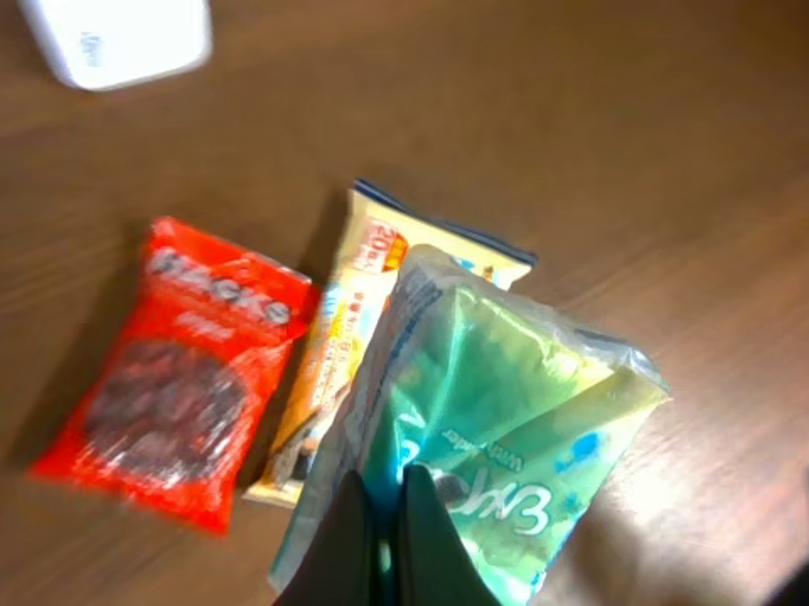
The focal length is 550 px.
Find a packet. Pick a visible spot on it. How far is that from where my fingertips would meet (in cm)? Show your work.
Where the fingertips would meet: at (387, 498), depth ≈ 9.5 cm
Packet: at (160, 428), depth ≈ 31.5 cm
Forward = object depth − fingertip depth = 31.5 − 9.5 = 22.0 cm
Right of the fingertips ≈ -13.3 cm
Down from the fingertips ≈ 3.8 cm
Straight-line distance = √(forward² + right² + down²) = √(22.0² + (-13.3)² + 3.8²) = 26.0 cm
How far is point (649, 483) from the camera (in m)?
0.456
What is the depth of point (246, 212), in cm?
38.0
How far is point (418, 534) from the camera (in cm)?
7.1
